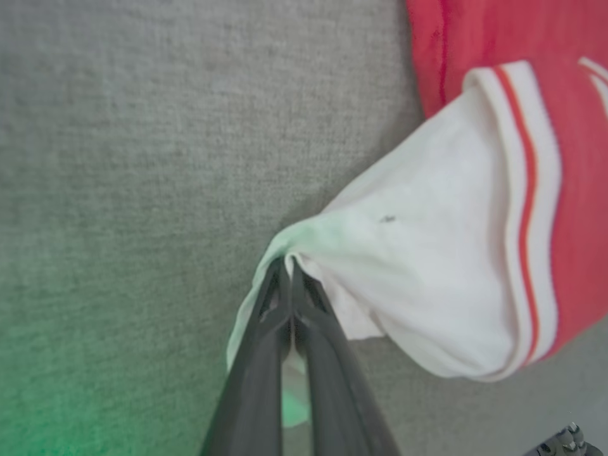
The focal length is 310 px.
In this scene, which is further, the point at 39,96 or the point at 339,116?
the point at 339,116

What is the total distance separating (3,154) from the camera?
0.06 metres

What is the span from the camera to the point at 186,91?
70mm

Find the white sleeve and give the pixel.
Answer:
(426, 266)

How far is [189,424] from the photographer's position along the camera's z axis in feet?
0.26

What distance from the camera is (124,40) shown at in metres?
0.07

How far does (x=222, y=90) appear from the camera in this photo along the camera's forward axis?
73 millimetres

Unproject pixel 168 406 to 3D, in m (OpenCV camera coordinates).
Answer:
(-0.034, 0.044, 0.077)

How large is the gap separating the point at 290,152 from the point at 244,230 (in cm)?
2.3

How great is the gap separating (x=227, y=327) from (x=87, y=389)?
3.4 cm

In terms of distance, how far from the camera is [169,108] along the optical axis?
6.9 centimetres

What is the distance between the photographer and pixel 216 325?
78mm

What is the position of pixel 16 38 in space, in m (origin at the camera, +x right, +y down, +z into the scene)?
(-0.060, -0.040, 0.059)

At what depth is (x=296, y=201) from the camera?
0.272 ft

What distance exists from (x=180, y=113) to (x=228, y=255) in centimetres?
3.6
